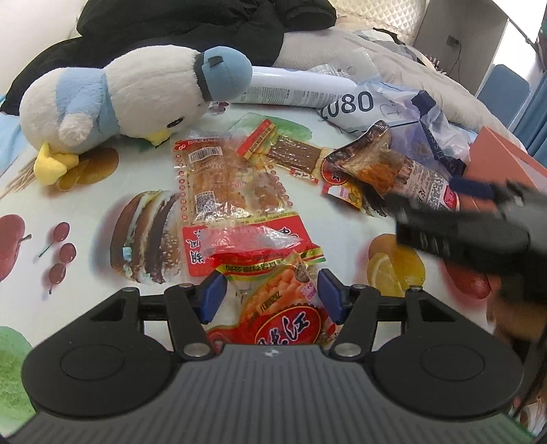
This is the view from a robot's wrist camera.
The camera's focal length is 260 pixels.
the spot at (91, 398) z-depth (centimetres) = 3.4
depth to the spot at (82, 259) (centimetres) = 15.5
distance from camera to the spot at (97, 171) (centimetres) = 21.6
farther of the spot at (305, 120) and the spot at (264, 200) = spot at (305, 120)
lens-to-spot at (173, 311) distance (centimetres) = 7.8
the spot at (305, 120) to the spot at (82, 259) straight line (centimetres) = 32.0
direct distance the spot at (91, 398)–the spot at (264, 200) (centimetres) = 20.3
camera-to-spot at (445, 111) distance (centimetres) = 50.3
